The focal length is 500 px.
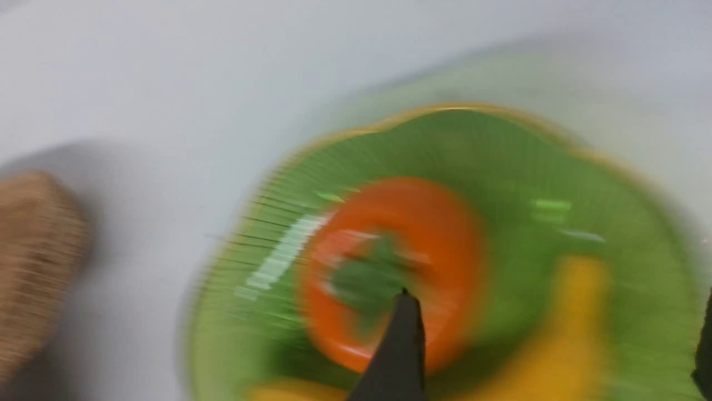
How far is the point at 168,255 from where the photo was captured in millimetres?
347

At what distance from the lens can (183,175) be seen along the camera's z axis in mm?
347

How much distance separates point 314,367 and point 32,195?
0.24 meters

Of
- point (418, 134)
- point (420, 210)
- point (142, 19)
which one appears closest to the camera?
point (420, 210)

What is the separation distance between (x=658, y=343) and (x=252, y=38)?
0.28 m

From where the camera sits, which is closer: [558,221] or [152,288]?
[558,221]

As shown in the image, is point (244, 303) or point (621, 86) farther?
point (244, 303)

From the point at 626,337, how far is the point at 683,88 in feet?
0.35

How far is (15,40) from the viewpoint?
46.7 centimetres

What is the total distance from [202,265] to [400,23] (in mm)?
195

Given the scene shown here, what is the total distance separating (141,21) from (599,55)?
0.33 m

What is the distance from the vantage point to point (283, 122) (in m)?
0.31

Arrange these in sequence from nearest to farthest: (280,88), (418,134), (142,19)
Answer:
(418,134), (280,88), (142,19)

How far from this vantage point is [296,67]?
12.10 inches

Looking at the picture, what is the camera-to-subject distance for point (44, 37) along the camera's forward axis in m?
0.45

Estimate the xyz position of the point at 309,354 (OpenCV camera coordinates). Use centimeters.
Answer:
(-3.1, 8.0, 27.8)

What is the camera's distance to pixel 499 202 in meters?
0.22

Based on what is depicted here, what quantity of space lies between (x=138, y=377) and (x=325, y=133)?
8.46 inches

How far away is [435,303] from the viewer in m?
0.19

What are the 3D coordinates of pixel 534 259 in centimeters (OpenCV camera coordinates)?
(7.4, 2.2, 22.3)

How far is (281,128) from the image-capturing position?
309 mm

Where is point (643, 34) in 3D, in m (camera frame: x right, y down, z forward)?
(0.119, -0.076, 0.218)

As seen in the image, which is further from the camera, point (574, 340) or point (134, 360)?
point (134, 360)
